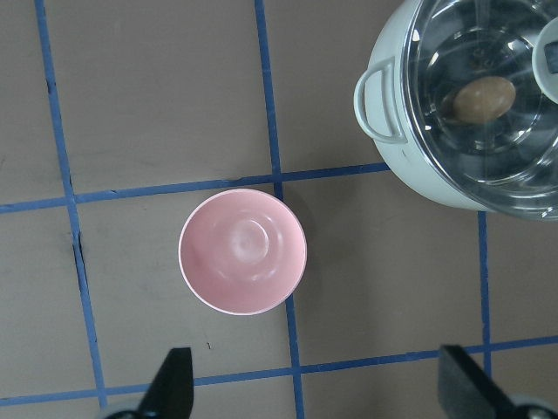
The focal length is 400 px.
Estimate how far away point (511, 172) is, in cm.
40.8
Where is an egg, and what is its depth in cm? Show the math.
Position in the image: (486, 98)
Opposite edges: (475, 80), (491, 120)
Span in the image = sqrt((491 - 475)^2 + (120 - 80)^2) = 43 px
Real span: about 4.2 cm
Distance = focal length * real span / span in the image = 400 * 4.2 / 43 = 39.1 cm
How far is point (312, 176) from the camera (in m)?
0.47
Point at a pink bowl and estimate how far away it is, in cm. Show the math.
Position in the image: (242, 242)
Opposite edges: (179, 251), (306, 251)
Span in the image = 306 - 179 = 127 px
Real span: about 13.4 cm
Distance = focal length * real span / span in the image = 400 * 13.4 / 127 = 42.2 cm
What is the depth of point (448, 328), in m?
0.49
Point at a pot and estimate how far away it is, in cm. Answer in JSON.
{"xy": [456, 93], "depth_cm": 41.3}
